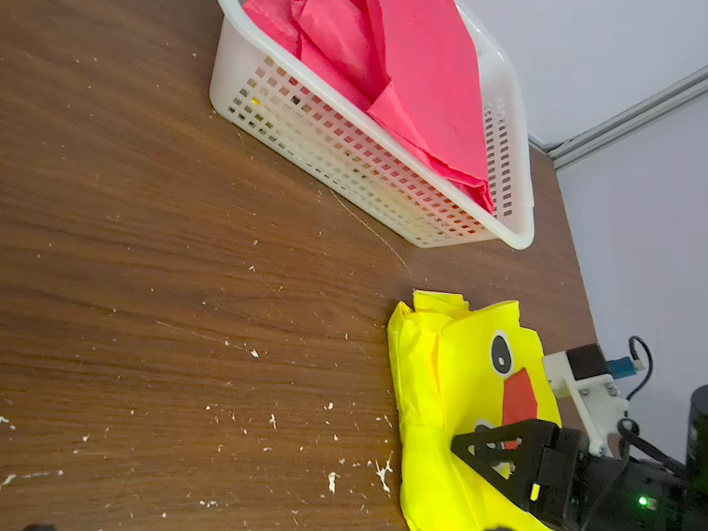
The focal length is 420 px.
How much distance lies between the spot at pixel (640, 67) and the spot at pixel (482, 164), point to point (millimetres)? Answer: Close to 537 millimetres.
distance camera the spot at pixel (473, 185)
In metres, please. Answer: I'd say 0.392 metres.
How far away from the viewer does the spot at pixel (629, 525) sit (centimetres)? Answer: 33.1 centimetres, roughly.
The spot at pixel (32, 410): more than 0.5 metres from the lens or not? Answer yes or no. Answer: No.
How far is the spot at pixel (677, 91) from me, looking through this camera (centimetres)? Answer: The depth is 83.8 centimetres.
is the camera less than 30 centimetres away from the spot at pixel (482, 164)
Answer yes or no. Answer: No.
